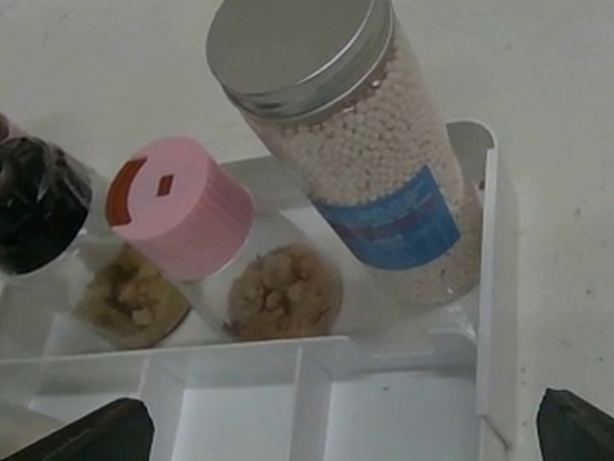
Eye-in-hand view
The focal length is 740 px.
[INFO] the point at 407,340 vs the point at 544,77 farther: The point at 544,77.
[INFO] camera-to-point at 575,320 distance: 30 cm.
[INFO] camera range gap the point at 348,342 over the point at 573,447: 19 cm.
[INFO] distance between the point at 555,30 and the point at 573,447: 31 cm.
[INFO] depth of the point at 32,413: 39 cm.
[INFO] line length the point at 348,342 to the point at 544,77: 17 cm.
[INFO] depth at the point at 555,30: 38 cm.
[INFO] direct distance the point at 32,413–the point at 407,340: 21 cm.
